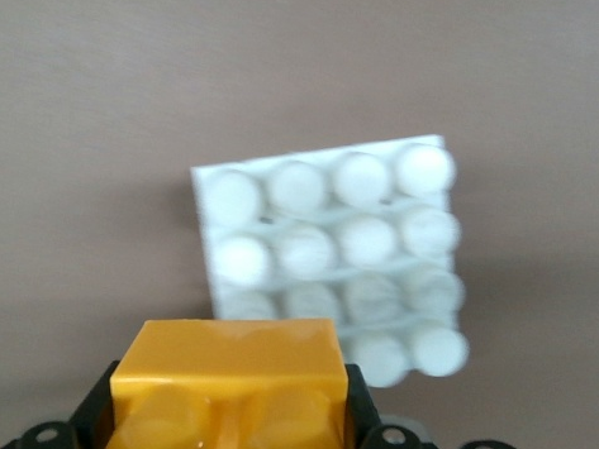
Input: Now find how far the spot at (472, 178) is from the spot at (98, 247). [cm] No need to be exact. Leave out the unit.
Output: 20
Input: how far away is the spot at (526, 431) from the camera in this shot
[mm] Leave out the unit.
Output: 309
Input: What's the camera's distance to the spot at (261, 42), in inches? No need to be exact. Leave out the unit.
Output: 9
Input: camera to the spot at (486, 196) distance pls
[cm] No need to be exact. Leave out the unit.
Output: 28
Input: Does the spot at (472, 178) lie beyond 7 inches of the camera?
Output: Yes
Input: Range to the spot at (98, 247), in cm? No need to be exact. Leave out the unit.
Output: 24
